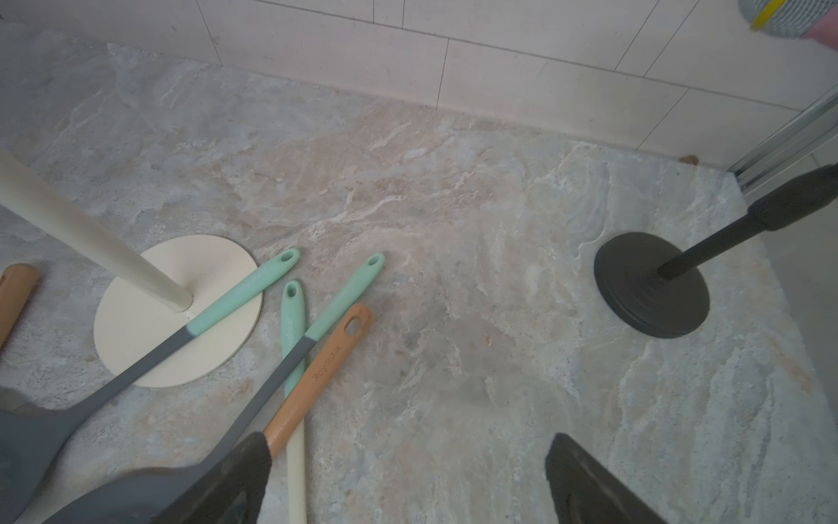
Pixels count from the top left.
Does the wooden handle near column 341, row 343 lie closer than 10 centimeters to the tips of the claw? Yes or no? No.
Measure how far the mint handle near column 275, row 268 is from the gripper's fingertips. The mint handle near column 275, row 268 is 9.4 inches away.
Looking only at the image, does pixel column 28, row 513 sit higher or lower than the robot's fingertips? In the image, pixel column 28, row 513 appears lower than the robot's fingertips.
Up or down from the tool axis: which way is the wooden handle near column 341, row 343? Move the gripper down.
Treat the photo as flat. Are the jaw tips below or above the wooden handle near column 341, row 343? The jaw tips appear below the wooden handle near column 341, row 343 in the photo.
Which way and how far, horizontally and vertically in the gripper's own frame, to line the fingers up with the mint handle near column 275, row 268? It's 5.1 inches left and 1.3 inches down in the gripper's frame.
